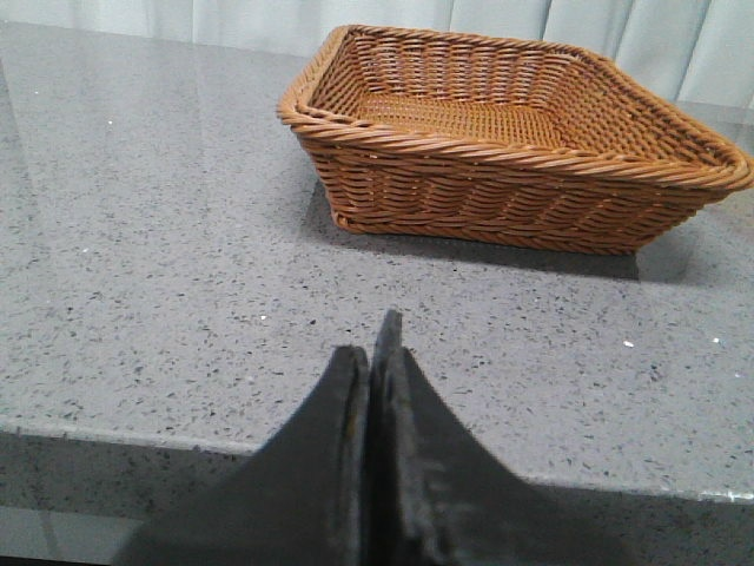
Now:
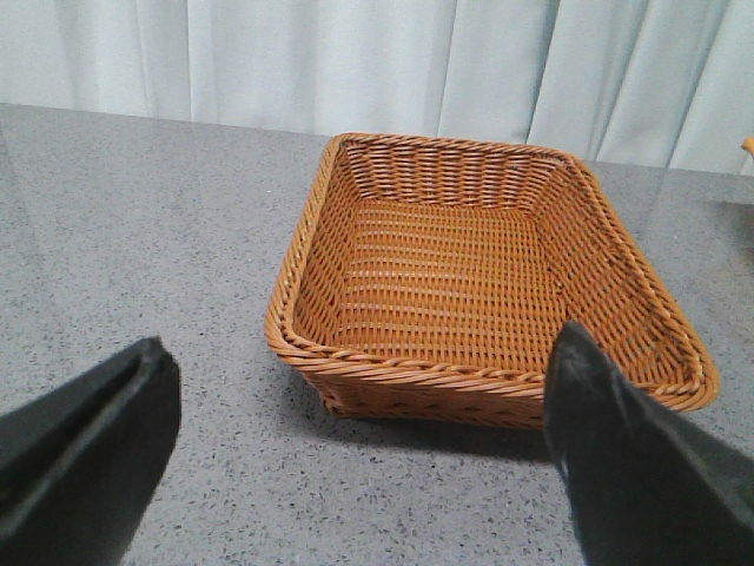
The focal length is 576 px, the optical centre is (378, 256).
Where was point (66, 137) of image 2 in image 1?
[64, 44]
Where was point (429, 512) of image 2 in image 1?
[452, 299]
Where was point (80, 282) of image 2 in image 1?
[76, 132]
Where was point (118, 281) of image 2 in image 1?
[116, 134]
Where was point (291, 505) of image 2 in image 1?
[304, 287]
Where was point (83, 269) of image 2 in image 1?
[79, 124]
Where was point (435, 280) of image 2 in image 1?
hidden
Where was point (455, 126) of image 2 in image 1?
hidden
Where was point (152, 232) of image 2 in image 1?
[152, 106]
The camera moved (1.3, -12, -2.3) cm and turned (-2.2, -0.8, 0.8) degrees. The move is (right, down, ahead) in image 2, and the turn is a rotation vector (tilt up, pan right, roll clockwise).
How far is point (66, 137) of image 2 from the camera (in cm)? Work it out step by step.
Same point in image 1: (64, 44)
Lens distortion: small
With the camera's turn undone = (64, 44) rotated by (2.2, 0.8, -0.8) degrees = (67, 25)
Parallax in y = 25 - 137 = -112 px
Pixels from centre = 25 - 256 = -231 px
Depth = (focal length * move down - pixels from centre * move ahead) / parallax = (576 * (-12) - (-231) * (-2.3)) / (-112) = (-6912 - 531.3) / (-112) = -7443.3 / (-112) = 66.5 cm
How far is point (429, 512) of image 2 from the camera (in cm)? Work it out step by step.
Same point in image 1: (452, 299)
Lens distortion: small
With the camera's turn undone = (452, 299) rotated by (2.2, 0.8, -0.8) degrees = (460, 276)
Parallax in y = 276 - 512 = -236 px
Pixels from centre = 276 - 256 = 20 px
Depth = (focal length * move down - pixels from centre * move ahead) / parallax = (576 * (-12) - 20 * (-2.3)) / (-236) = (-6912 - (-46)) / (-236) = -6866 / (-236) = 29.1 cm
